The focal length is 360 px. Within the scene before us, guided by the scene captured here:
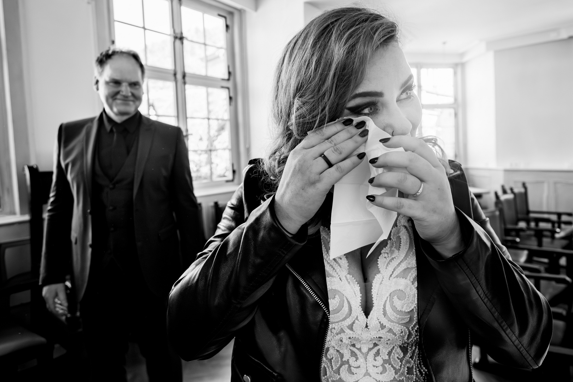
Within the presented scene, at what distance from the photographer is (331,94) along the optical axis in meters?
0.70

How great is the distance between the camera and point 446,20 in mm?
5652

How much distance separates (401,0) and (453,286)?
502 centimetres

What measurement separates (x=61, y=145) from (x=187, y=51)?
8.72ft

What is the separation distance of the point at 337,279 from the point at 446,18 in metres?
6.05

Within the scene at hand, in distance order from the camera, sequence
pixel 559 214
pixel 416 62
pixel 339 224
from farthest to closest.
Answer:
pixel 416 62 → pixel 559 214 → pixel 339 224

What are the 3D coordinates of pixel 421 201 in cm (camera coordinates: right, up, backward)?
(21, -2, -58)

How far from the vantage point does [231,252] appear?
68 centimetres

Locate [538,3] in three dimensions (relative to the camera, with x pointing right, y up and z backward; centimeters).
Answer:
(360, 268, -520)

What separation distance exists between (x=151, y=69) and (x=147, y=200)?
241 cm

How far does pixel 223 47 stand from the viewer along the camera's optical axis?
4695mm

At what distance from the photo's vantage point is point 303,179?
60 centimetres

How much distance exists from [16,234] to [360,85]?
2.61 m

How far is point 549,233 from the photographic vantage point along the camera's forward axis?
4289 millimetres

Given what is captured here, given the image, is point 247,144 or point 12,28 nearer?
point 12,28

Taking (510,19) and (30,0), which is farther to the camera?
(510,19)

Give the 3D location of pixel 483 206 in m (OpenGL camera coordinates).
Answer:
(3.69, -0.28, -6.82)

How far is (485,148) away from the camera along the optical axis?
7.42 metres

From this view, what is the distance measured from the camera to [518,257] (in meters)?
3.06

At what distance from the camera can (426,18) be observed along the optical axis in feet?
18.1

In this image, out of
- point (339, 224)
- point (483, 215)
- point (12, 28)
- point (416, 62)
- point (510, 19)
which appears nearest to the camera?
point (339, 224)

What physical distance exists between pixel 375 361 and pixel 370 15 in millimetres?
718

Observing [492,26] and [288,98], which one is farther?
[492,26]
